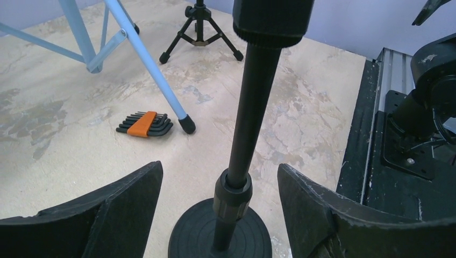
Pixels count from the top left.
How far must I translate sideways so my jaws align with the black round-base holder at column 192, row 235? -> I'd say 3 cm left.
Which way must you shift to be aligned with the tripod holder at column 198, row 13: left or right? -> Left, as far as I can tell.
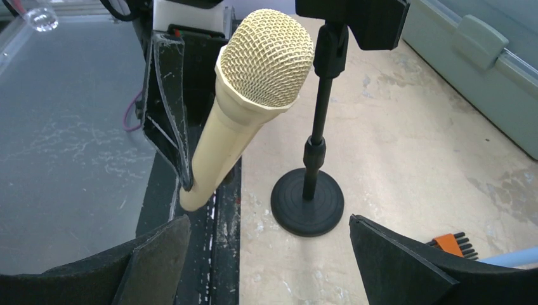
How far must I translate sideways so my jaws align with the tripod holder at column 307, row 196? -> I'd say 5 cm right.
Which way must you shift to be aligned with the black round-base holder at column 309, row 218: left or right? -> Right, as far as I can tell.
